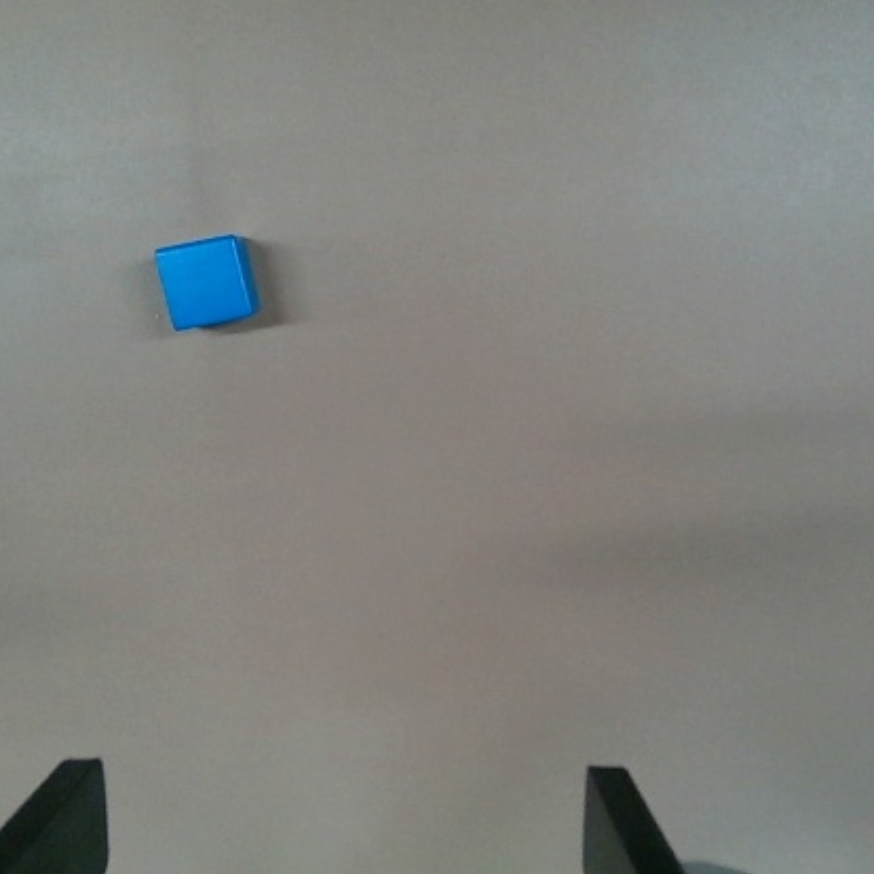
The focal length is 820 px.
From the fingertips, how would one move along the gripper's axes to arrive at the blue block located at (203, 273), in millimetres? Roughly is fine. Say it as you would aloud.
left: one hundred nine millimetres, then up: one hundred forty-nine millimetres, then forward: three hundred forty-eight millimetres
